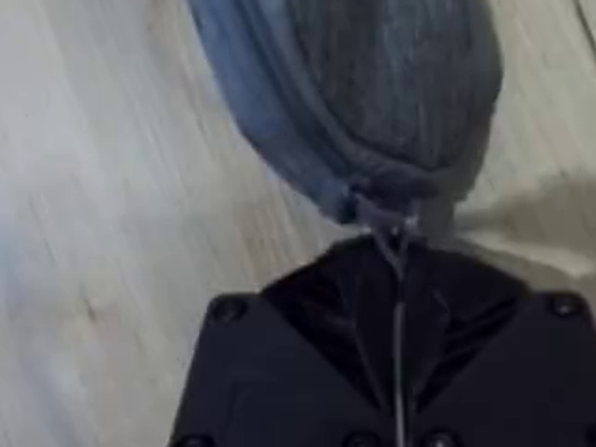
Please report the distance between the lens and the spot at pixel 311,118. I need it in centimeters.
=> 18.2
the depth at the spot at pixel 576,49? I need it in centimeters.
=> 19.6
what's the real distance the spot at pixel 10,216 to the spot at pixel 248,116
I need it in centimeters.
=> 15.0
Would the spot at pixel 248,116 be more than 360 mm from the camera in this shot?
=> nope
